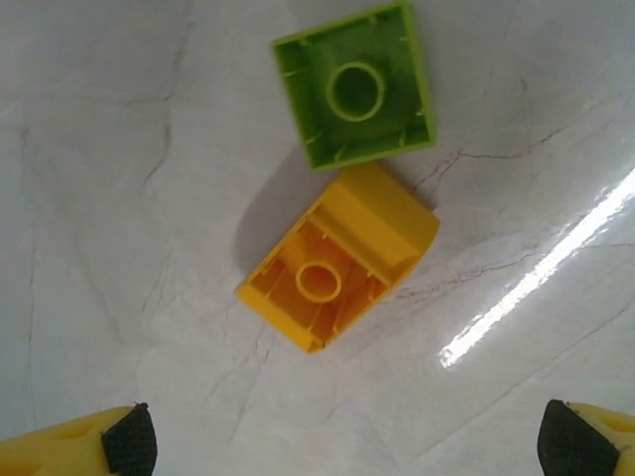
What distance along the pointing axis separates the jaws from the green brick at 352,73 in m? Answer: 0.051
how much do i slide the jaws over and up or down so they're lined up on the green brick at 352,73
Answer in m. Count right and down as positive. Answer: (0.002, -0.061)
